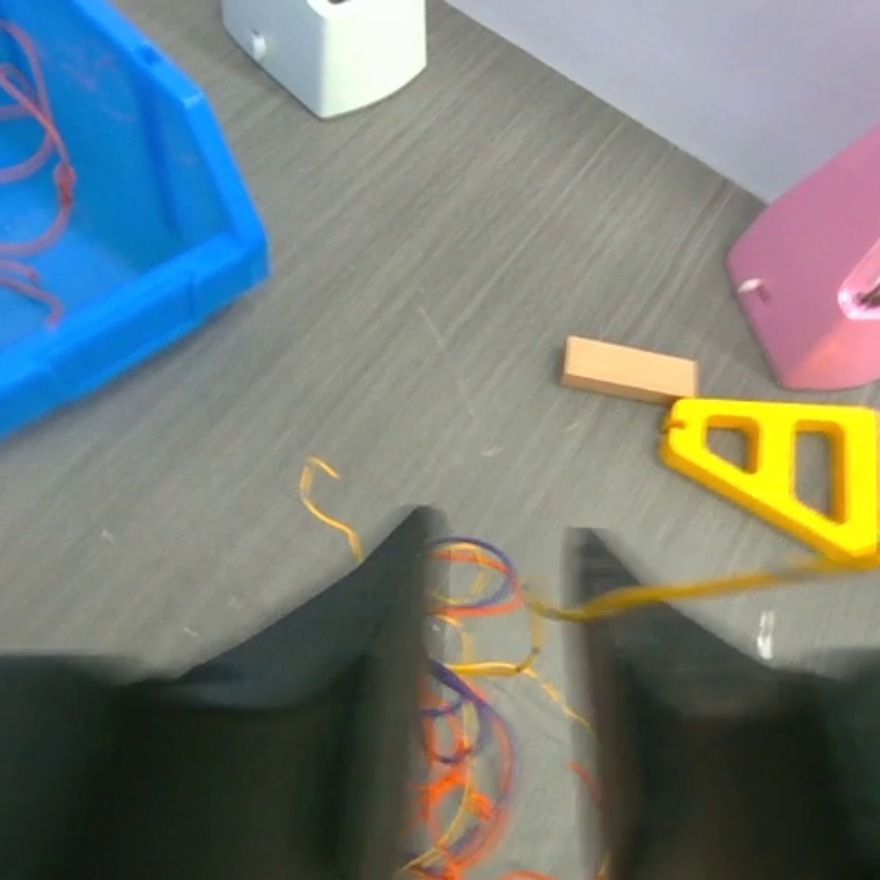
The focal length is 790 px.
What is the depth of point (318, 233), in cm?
44.8
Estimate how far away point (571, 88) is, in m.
0.553
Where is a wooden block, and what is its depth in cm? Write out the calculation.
Location: (622, 371)
Edges: (564, 360), (696, 385)
Size in pixels = sqrt((696 - 564)^2 + (385 - 360)^2) = 134 px
Real size: about 7.6 cm
Distance from the camera = focal length * real size / size in pixels = 790 * 7.6 / 134 = 44.8 cm
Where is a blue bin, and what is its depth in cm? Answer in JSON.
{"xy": [142, 202], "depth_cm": 40.9}
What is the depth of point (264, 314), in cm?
41.7
